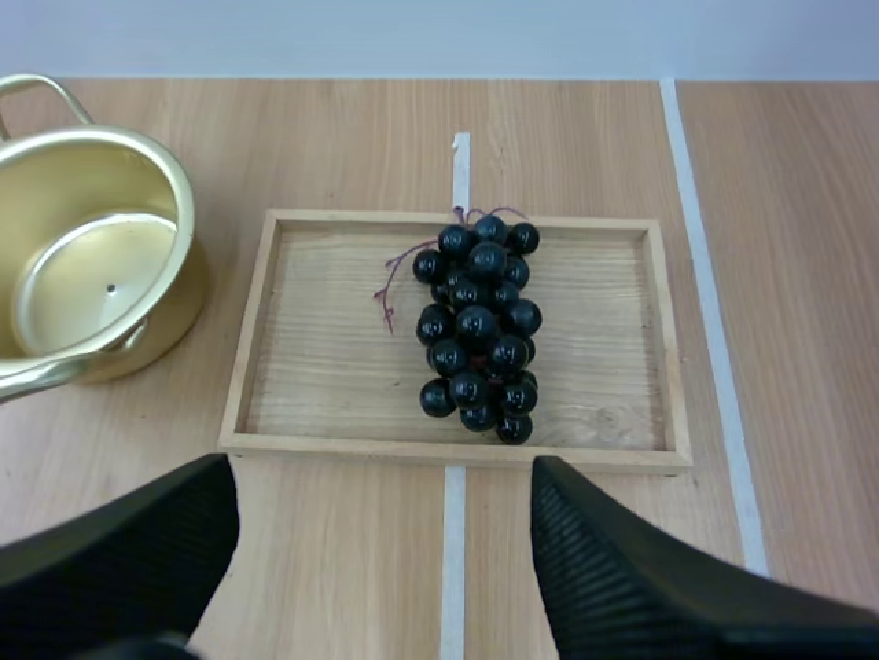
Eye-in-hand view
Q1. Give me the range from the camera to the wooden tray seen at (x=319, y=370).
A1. Approximately 329 mm.

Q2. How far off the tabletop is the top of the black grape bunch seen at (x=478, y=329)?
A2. Approximately 67 mm.

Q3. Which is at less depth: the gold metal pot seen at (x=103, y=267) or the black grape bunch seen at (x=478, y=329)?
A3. The black grape bunch.

